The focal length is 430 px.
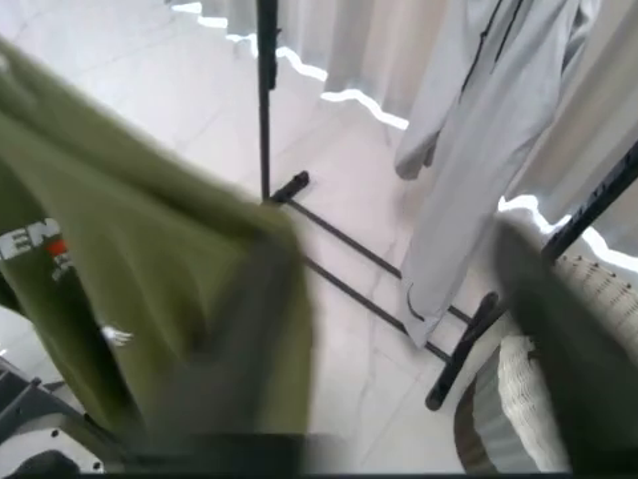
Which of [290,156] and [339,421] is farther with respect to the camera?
[290,156]

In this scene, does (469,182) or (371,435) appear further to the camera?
(371,435)

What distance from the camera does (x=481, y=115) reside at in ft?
2.037

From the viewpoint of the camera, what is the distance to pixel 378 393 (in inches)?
42.26

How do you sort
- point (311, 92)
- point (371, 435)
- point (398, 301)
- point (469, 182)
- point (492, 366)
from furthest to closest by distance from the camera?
point (311, 92), point (398, 301), point (371, 435), point (492, 366), point (469, 182)

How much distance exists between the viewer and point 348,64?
5.426ft

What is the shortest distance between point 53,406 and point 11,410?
45 millimetres

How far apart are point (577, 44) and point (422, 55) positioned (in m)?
1.109

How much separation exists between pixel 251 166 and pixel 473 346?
0.908 m

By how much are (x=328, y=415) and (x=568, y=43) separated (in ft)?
2.961

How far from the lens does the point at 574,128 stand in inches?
49.38

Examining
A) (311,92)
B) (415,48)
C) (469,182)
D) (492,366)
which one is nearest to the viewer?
(469,182)

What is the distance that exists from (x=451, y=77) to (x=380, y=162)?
810 millimetres

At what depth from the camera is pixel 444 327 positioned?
3.874 feet

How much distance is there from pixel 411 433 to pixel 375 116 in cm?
117.3

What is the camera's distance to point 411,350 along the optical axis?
1.145 m

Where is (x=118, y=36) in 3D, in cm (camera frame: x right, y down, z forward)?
(-80.3, -82.0, 180.4)

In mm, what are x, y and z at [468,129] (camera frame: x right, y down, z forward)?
(234, -171, 653)

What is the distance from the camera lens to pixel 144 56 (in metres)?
1.752

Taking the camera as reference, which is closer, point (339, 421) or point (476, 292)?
point (339, 421)

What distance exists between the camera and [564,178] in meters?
1.379

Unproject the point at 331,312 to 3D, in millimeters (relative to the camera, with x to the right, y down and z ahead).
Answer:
(38, 200, 1191)

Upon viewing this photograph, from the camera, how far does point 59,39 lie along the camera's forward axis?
1.754 meters
